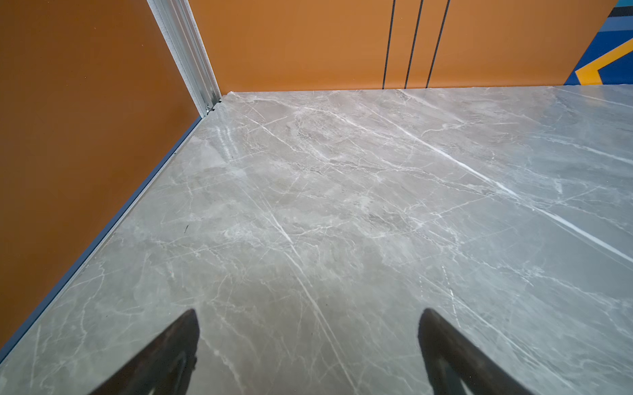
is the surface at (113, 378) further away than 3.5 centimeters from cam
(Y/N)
Y

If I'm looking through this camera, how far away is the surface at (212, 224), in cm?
Its depth is about 22.5 centimeters.

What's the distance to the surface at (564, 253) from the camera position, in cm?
Looks like 17.8 centimeters.

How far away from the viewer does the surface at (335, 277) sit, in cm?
18.1 centimeters.

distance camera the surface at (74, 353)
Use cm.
Looks like 16.1 centimeters.

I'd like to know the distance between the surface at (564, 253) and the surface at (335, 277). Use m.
Around 0.178 meters, point to point.

